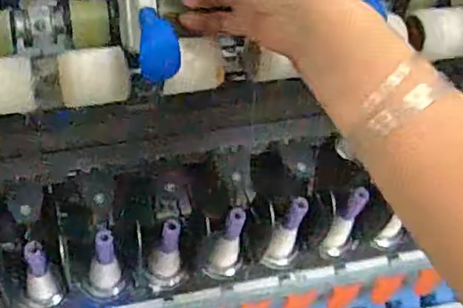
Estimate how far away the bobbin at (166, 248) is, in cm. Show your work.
Opposite edges: (167, 219), (167, 278)
Physical size ≈ 6.6 cm
Size in the image = 278 - 219 = 59 px
Focal length ≈ 580 px
Depth = focal length * physical size / size in the image = 580 * 6.6 / 59 = 64.9 cm
